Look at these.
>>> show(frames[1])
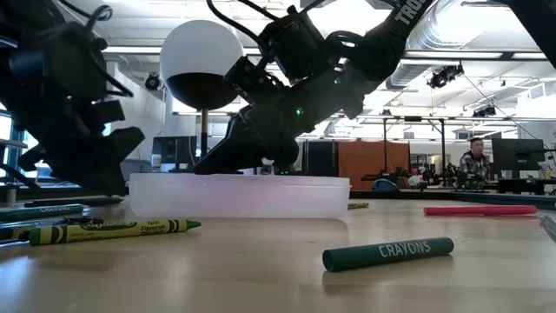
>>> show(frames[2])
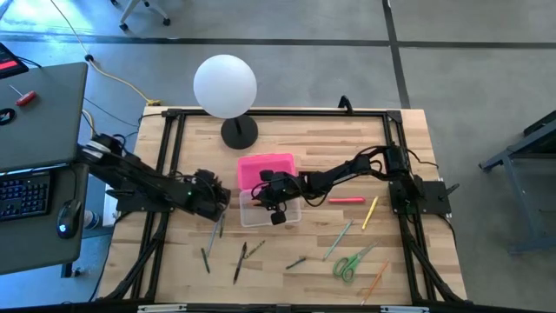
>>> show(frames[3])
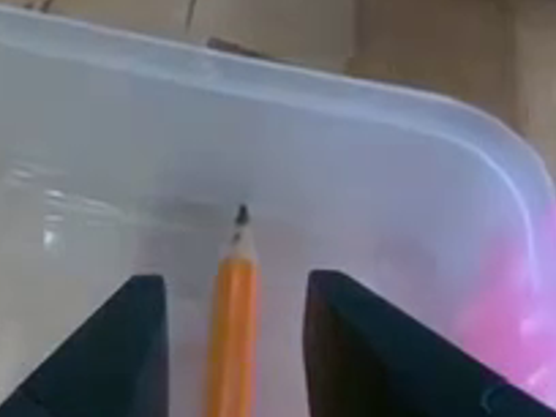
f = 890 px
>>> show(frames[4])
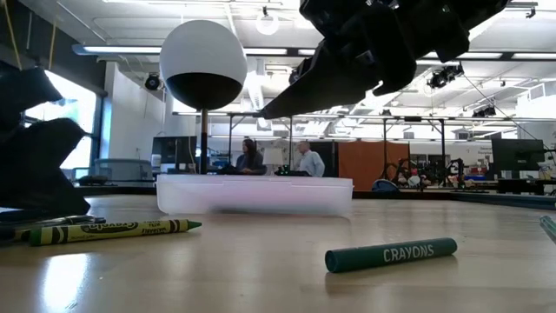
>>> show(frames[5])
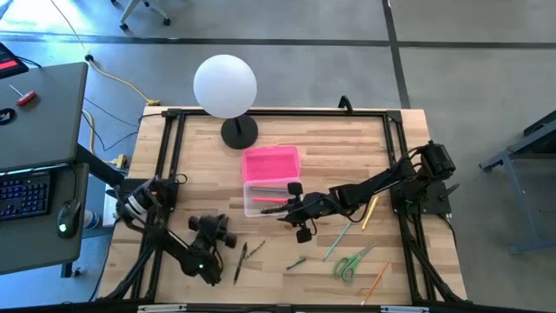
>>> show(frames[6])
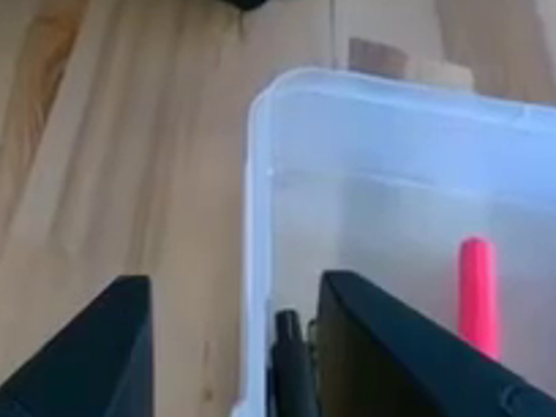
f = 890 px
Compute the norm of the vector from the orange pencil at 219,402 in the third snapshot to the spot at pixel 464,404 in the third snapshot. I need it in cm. That's roughly 7.8cm.
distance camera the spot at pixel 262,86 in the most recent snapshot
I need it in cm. The spot at pixel 262,86 in the most recent snapshot sits about 27.8cm away.
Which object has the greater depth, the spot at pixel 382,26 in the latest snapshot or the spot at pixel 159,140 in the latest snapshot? That's the spot at pixel 382,26 in the latest snapshot.
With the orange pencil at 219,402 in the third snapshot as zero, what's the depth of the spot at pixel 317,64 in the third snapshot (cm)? The gap is 6.0cm.
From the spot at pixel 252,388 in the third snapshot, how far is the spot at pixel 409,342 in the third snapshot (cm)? Estimated: 7.1cm.
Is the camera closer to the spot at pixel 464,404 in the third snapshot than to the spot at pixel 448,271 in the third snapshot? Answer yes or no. yes
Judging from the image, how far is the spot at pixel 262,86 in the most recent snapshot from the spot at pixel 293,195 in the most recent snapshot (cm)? Roughly 4.4cm in a straight line.
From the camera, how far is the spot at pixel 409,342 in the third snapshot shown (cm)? It's about 8.7cm away.
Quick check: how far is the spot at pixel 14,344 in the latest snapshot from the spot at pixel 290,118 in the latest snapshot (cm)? Around 9.2cm.
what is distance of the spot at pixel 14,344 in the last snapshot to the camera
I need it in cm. It's roughly 20.3cm from the lens.
